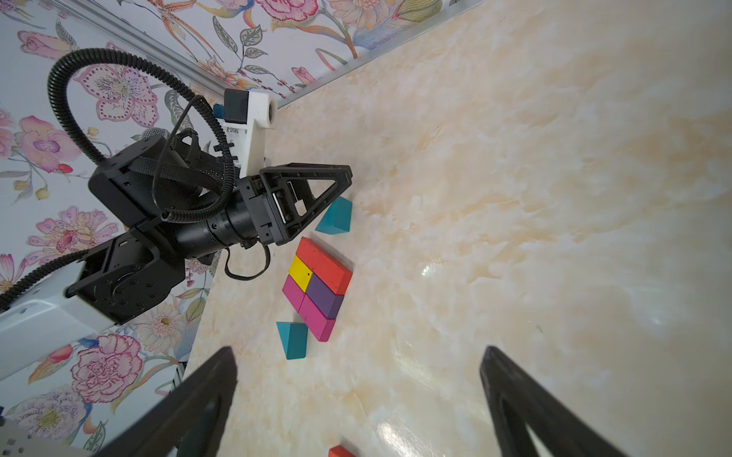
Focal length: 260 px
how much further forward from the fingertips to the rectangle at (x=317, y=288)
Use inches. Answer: Approx. 8.2 in.
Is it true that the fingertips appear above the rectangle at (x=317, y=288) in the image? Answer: No.
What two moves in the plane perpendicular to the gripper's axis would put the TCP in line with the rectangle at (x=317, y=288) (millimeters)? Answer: Move the gripper 57 mm to the left and 144 mm down.
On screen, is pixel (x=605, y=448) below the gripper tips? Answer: Yes.
